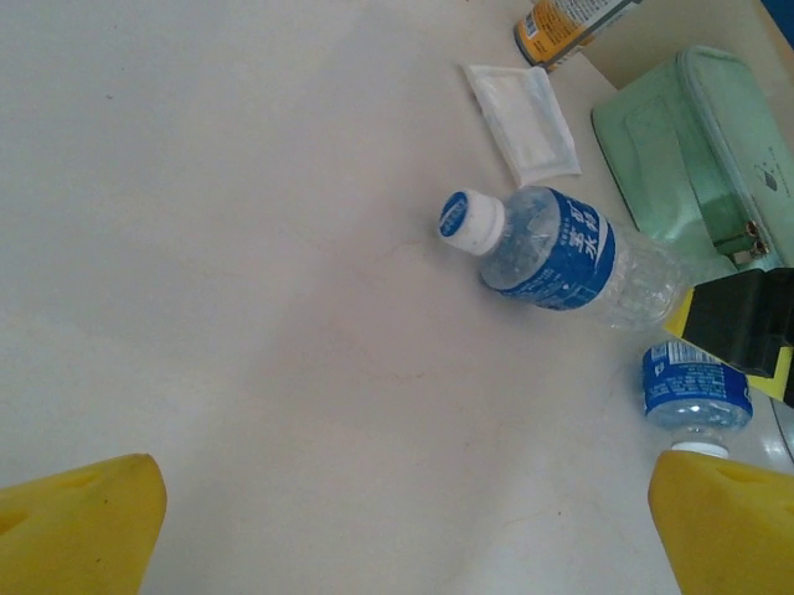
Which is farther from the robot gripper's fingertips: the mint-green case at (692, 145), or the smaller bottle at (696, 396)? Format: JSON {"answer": "mint-green case"}
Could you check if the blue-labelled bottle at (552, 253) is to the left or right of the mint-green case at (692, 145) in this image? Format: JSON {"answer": "left"}
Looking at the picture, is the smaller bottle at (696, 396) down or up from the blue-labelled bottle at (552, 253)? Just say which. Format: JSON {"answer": "down"}
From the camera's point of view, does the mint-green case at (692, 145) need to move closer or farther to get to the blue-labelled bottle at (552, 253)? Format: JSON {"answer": "closer"}
